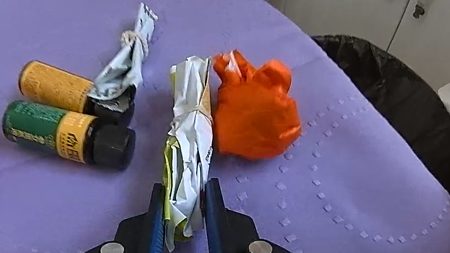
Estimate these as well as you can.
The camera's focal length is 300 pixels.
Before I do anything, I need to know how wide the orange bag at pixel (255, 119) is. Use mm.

36

